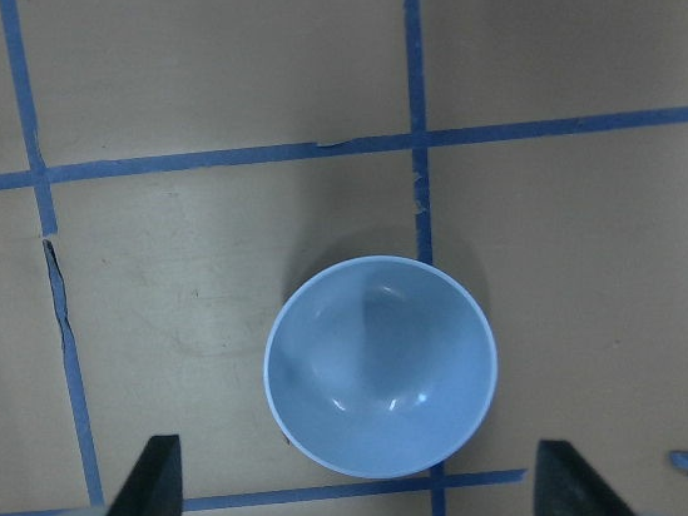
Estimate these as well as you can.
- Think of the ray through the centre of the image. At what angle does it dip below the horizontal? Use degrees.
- 77°
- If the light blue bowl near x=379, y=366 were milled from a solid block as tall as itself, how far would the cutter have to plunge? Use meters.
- 0.05 metres
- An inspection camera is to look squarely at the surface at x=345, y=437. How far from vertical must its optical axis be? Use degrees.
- 71°
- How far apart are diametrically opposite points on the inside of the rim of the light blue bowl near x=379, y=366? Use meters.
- 0.12 metres
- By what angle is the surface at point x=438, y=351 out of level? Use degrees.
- 48°
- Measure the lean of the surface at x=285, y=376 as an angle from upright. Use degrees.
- 25°
